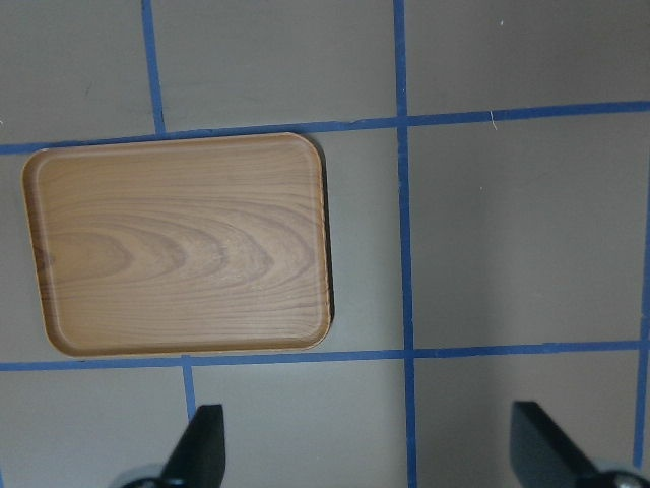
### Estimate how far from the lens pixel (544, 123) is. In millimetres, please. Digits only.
456

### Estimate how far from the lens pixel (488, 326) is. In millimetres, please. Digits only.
493

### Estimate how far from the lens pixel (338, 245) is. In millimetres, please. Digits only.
487

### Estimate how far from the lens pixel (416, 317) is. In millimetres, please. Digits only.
495

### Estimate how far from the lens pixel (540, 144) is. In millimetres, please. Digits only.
460

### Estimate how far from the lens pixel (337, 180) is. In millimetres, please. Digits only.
476

